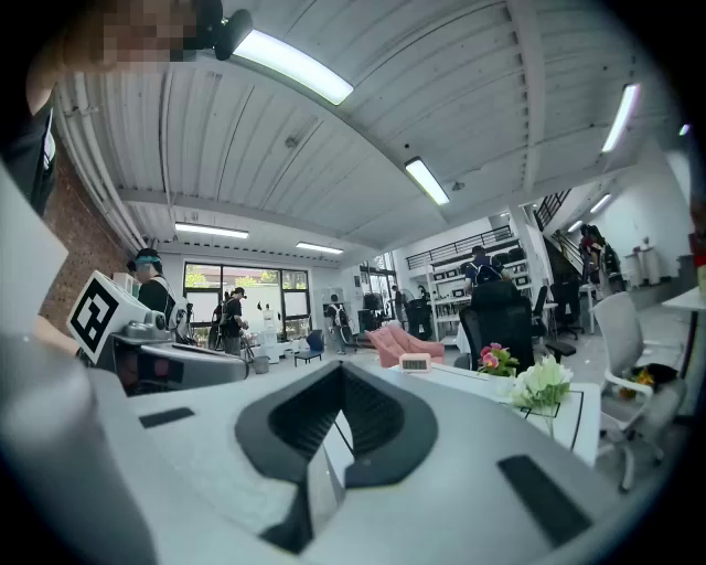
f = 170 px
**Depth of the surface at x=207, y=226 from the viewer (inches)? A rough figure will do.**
78in

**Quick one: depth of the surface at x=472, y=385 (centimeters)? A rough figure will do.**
43cm

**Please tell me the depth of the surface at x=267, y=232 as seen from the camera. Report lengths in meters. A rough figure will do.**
3.15m

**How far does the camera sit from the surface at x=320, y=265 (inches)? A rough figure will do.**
206in

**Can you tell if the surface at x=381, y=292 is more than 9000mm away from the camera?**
no

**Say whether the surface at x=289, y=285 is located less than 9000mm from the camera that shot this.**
yes

